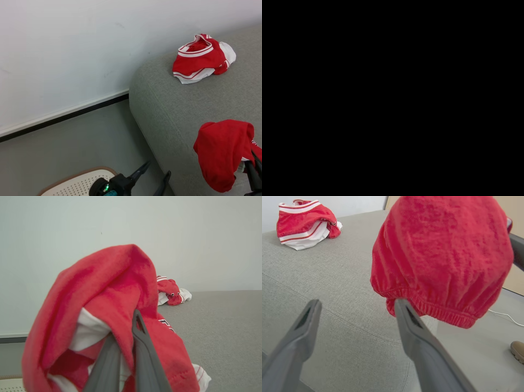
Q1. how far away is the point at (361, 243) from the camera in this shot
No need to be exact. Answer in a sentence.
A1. The distance from the camera to the point at (361, 243) is 52 cm.

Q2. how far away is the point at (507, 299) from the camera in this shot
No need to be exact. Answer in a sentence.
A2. The distance from the camera to the point at (507, 299) is 153 cm.

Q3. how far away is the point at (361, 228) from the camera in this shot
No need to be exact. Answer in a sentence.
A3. The distance from the camera to the point at (361, 228) is 62 cm.

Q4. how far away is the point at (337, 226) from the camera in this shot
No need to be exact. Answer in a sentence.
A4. The distance from the camera to the point at (337, 226) is 51 cm.

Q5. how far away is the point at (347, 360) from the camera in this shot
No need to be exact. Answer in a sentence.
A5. The distance from the camera to the point at (347, 360) is 32 cm.

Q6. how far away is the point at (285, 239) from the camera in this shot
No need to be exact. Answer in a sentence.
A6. The distance from the camera to the point at (285, 239) is 39 cm.

